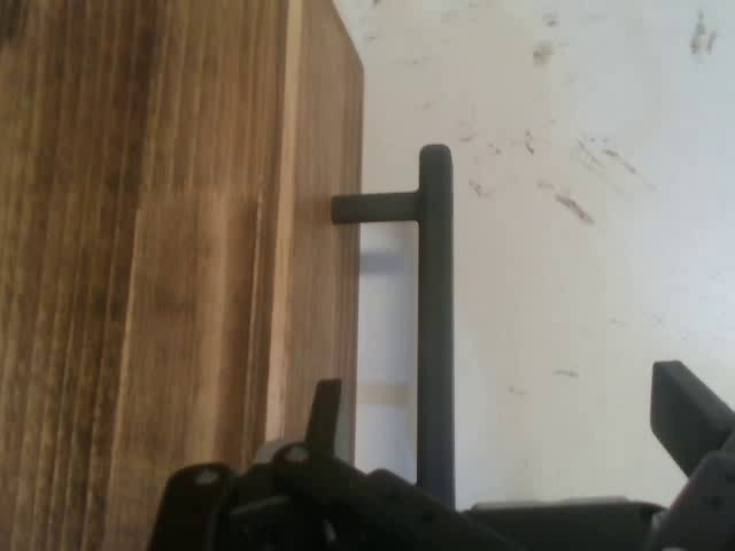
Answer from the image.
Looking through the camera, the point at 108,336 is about 247 mm away.
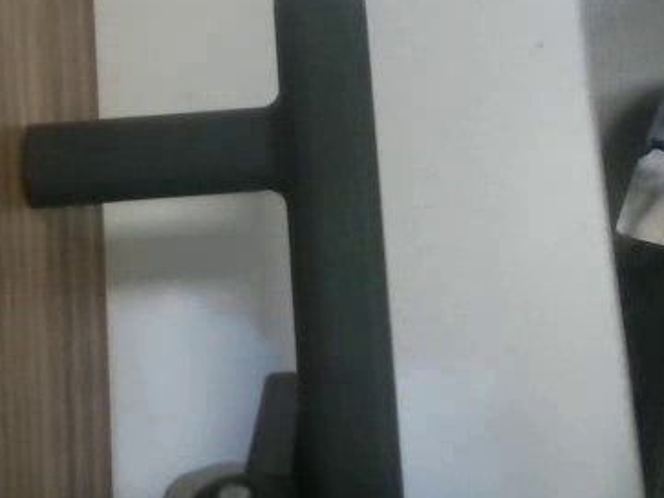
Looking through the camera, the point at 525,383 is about 233 mm away.
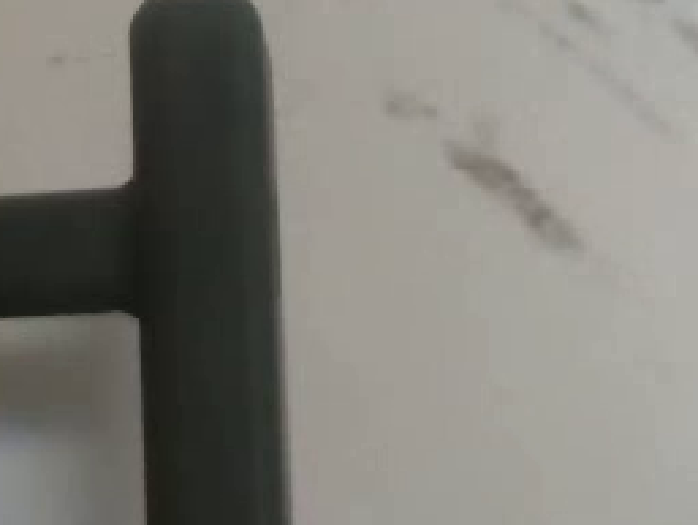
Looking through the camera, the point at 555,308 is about 237 mm away.
